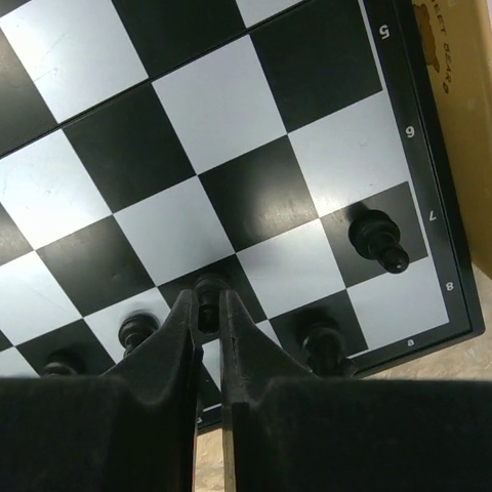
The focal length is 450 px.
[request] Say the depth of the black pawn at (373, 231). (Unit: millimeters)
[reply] The depth is 150 mm.
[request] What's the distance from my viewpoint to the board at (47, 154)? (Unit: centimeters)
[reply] 14.1 cm, roughly.
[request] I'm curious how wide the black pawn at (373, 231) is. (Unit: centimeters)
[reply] Around 1.5 cm across.
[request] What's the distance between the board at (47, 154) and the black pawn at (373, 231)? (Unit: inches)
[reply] ~4.3 in
